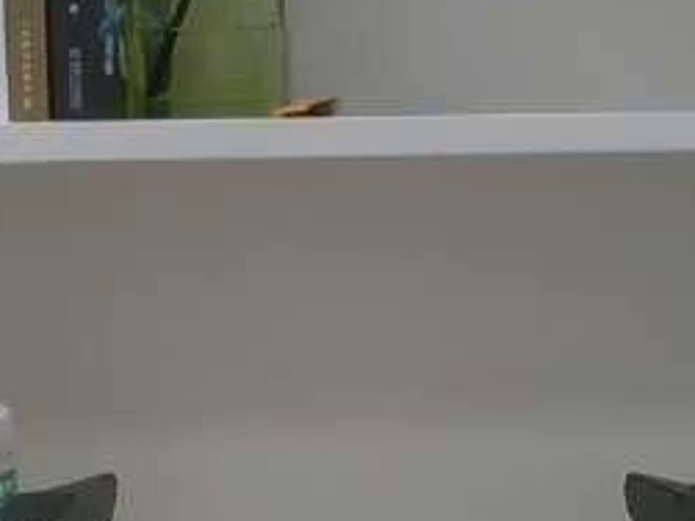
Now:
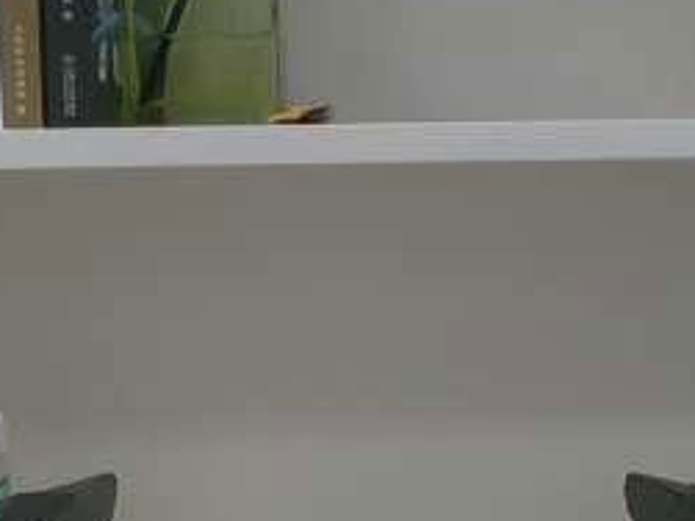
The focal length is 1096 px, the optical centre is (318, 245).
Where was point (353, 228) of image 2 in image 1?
[358, 222]
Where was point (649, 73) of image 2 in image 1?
[655, 66]
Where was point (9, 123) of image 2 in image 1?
[16, 116]
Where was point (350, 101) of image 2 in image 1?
[355, 93]
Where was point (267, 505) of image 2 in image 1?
[273, 499]
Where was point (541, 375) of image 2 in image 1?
[547, 368]
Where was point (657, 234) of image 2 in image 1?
[663, 227]
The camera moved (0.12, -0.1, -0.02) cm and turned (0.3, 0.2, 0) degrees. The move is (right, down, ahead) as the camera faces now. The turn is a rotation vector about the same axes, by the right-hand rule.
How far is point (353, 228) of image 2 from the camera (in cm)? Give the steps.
Match in image 1: (358, 222)
Lens distortion: small
Corrected for the turn = (358, 222) rotated by (-0.3, -0.2, 0) degrees = (354, 228)
Parallax in x = 354 - 353 = 1 px, too small to triangulate
Estimated depth ≈ 73.5 cm
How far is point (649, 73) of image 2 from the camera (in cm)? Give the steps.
Match in image 1: (655, 66)
Lens distortion: small
Corrected for the turn = (655, 66) rotated by (-0.3, -0.2, 0) degrees = (651, 72)
Parallax in x = 651 - 649 = 2 px, too small to triangulate
Estimated depth ≈ 73.3 cm
